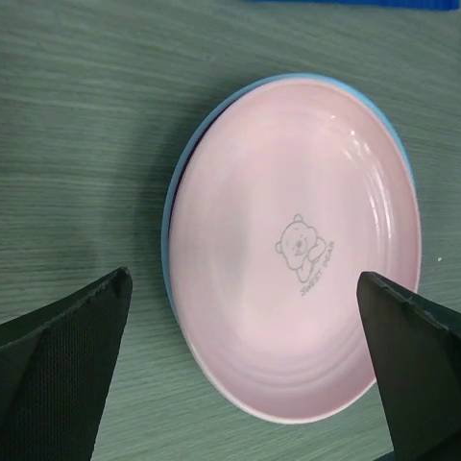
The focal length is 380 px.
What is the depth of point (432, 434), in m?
0.091
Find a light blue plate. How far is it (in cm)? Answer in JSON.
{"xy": [211, 117], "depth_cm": 18.5}
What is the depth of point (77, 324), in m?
0.102
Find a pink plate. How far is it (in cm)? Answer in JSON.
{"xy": [297, 202], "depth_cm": 23.6}
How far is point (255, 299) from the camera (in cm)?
22.2
